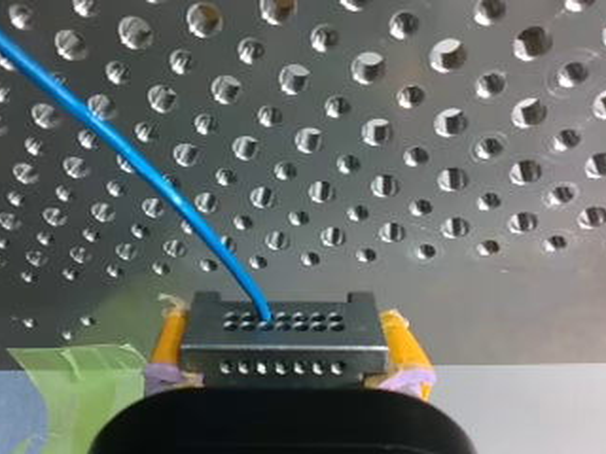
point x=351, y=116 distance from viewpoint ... 16.4 cm
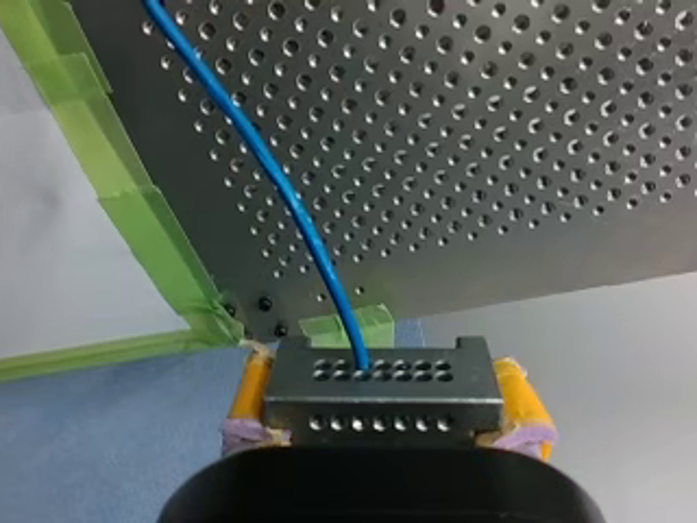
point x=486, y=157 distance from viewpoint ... 39.5 cm
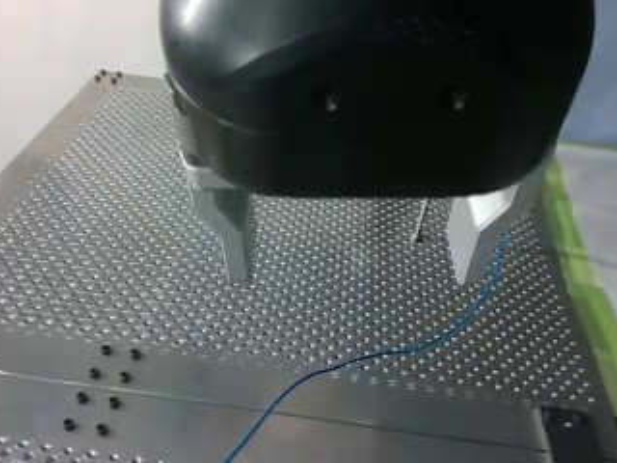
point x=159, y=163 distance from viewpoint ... 89.6 cm
